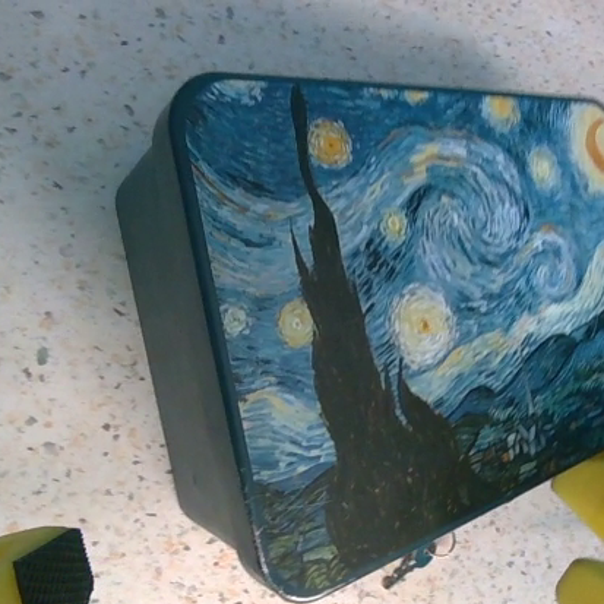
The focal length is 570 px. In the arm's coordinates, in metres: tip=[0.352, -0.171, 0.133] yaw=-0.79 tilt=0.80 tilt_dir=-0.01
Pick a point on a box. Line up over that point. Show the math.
Box: at (430, 307)
Going straight down, the gripper lands at: (238, 506)
Gap right in the image: about 0.056 m
Gap up in the image: about 0.050 m
Image right, in the arm's axes = (cos(yaw), sin(yaw)) = (cos(-0.79), sin(-0.79)) = (0.704, -0.710)
Image up, in the arm's axes = (-sin(yaw), cos(yaw)) = (0.710, 0.704)
Move = gap right * image right + gap up * image up = 0.056 * (0.704, -0.710) + 0.050 * (0.710, 0.704) = (0.075, -0.005) m
Target = tip + move = (0.352, -0.171) + (0.075, -0.005) = (0.427, -0.176) m
Length of the move = sqrt(0.075^2 + (-0.005)^2) = 0.075 m
Lined up before the move (within 0.02 m)? 0.075 >= 0.02, so no
